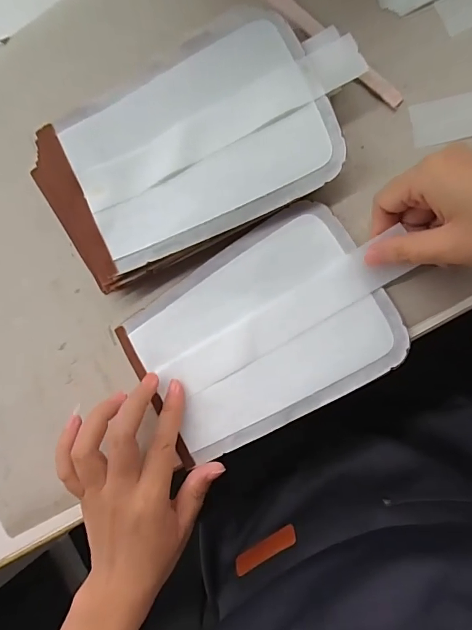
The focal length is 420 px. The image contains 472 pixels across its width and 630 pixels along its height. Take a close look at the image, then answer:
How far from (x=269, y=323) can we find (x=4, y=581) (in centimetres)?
82.0

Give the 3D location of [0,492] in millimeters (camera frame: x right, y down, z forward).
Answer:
(-189, 143, 338)

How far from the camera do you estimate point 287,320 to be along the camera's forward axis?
30.4 cm

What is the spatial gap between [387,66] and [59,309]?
30.8 centimetres

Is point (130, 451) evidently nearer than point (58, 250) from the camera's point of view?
Yes

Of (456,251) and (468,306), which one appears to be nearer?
(456,251)

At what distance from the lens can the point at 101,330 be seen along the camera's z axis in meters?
0.334

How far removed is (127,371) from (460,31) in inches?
13.34

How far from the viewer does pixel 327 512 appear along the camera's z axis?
1.217ft

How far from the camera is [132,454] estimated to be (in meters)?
0.284

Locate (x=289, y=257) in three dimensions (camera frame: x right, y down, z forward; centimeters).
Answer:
(3.9, -4.2, 30.6)

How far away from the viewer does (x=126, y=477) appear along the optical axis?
28.1cm

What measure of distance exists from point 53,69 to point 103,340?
223mm

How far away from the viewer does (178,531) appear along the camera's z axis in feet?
0.980

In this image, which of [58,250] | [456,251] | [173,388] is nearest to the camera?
[456,251]

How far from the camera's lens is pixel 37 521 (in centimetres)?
33.4

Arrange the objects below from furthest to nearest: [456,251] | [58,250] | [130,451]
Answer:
[58,250] > [130,451] > [456,251]

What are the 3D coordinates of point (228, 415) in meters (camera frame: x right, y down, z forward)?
(-0.006, 0.075, 0.310)

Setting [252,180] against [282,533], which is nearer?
[252,180]

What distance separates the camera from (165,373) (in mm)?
321

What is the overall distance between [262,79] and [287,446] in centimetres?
33.2

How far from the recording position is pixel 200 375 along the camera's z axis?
315mm

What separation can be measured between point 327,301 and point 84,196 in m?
0.191
